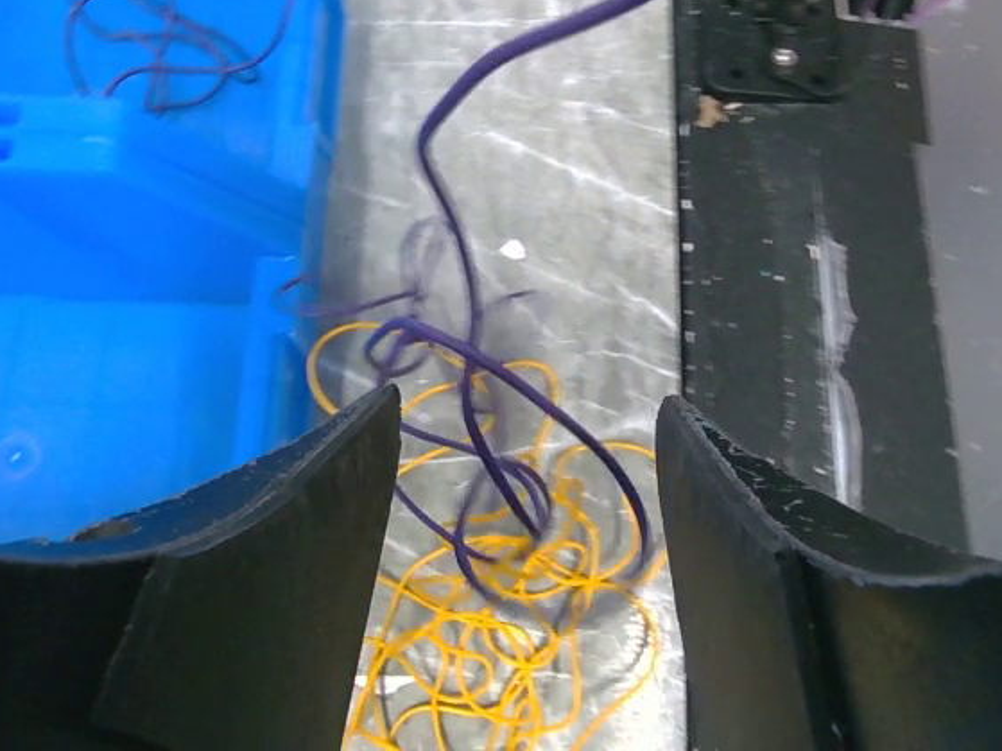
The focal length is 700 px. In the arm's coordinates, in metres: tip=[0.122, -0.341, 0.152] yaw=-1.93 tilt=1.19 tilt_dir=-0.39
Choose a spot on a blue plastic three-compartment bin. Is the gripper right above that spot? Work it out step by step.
Blue plastic three-compartment bin: at (146, 235)
Spot straight below the gripper: (515, 476)
Error right in the picture ≈ -0.122 m
Error up in the picture ≈ 0.065 m
Picture right, in the arm's axes = (cos(yaw), sin(yaw)) = (cos(-1.93), sin(-1.93)) = (-0.352, -0.936)
Picture up, in the arm's axes = (-sin(yaw), cos(yaw)) = (0.936, -0.352)
Move = error right · picture right + error up · picture up = -0.122 · (-0.352, -0.936) + 0.065 · (0.936, -0.352) = (0.104, 0.091) m
New position = tip + move = (0.122, -0.341) + (0.104, 0.091) = (0.226, -0.250) m
Distance to move = √(0.104² + 0.091²) = 0.138 m
Lined up (within 0.02 m)? 0.138 ≥ 0.02, so no
